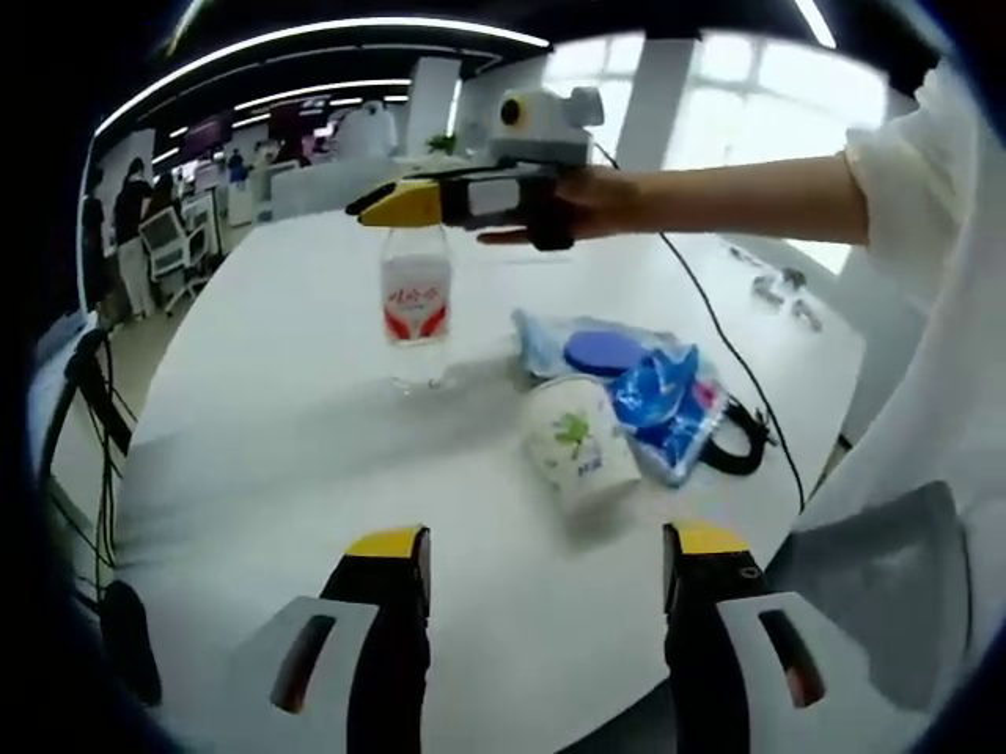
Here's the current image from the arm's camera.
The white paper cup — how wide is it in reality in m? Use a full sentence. In reality, the white paper cup is 0.062 m wide.
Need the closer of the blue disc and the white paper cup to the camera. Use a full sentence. Of the blue disc and the white paper cup, the one in front from the camera's view is the white paper cup.
